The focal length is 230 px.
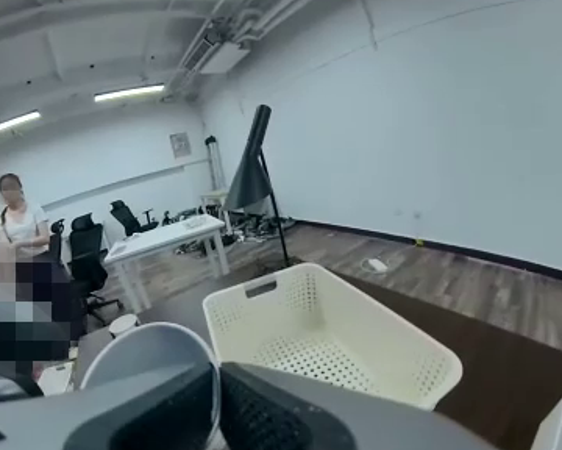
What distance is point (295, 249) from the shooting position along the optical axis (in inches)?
116.74

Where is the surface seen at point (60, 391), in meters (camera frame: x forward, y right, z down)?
(0.746, -1.184, 0.947)

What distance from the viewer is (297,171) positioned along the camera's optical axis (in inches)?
142.55

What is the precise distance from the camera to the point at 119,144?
403.4cm

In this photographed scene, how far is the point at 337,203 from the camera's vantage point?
3.255 metres

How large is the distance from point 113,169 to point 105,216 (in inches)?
39.95

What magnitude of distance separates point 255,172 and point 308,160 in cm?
293.2

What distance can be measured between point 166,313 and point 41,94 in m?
4.347

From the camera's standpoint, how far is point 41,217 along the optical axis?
1.169m

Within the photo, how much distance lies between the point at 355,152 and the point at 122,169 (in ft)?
14.245

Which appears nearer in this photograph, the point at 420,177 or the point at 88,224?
the point at 88,224

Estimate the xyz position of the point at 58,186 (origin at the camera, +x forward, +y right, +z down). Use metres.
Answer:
(3.281, -4.252, -0.878)

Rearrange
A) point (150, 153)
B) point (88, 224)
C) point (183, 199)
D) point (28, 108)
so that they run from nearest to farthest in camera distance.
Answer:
point (88, 224)
point (28, 108)
point (150, 153)
point (183, 199)

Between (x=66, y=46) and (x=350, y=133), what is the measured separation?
3.918 m

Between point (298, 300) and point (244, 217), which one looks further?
point (244, 217)

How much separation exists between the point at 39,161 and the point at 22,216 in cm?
353.9

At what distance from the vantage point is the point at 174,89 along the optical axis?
428.2 cm

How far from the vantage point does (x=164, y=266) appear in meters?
2.993

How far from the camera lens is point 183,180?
5.069 m

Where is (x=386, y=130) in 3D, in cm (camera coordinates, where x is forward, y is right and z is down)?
(246.6, 114.2, -99.4)

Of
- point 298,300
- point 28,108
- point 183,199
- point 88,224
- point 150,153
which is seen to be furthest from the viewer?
point 183,199

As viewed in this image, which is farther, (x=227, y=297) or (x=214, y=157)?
(x=214, y=157)

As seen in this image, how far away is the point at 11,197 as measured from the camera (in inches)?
38.65
